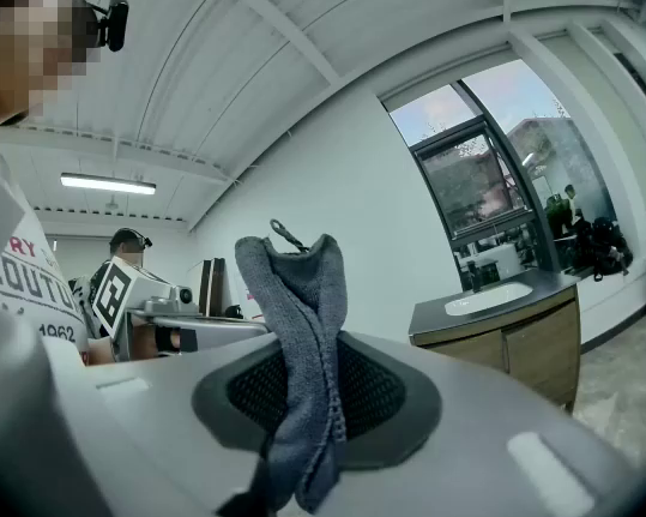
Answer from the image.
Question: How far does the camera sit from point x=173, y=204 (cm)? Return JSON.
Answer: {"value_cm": 264.9}

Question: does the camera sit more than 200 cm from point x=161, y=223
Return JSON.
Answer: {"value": true}

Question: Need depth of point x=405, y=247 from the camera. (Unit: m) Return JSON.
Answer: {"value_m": 1.244}

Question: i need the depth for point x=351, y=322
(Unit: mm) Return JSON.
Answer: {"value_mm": 1501}

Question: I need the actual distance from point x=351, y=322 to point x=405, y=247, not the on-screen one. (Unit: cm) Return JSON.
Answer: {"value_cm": 75.6}

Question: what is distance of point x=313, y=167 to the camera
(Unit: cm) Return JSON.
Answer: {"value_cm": 167.7}

